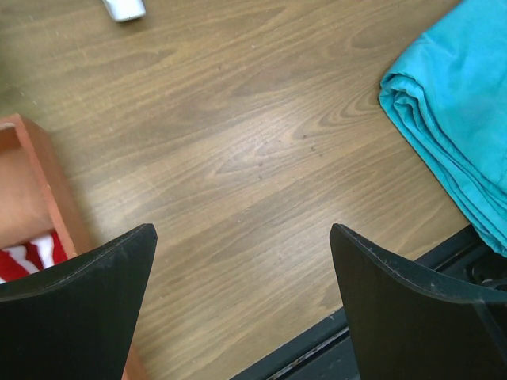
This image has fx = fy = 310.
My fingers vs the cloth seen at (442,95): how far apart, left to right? Right 22.1 cm
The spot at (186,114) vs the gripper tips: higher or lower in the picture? Higher
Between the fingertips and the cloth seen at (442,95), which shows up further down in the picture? The fingertips
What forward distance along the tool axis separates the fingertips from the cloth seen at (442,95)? 23.1 cm
